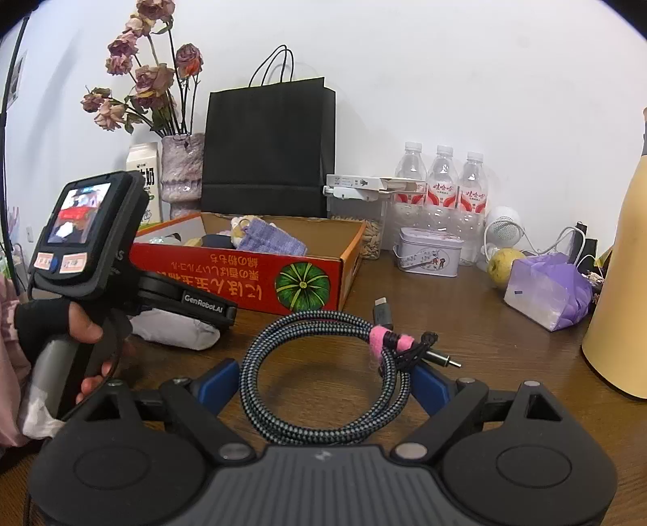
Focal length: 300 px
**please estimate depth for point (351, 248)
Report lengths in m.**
0.327 meters.

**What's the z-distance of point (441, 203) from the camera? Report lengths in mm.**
510 millimeters.

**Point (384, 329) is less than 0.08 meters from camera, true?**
No.

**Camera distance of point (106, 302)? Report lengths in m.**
0.164 meters.

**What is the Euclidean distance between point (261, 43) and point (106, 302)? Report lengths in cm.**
66.6 centimeters.

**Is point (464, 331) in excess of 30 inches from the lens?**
No.

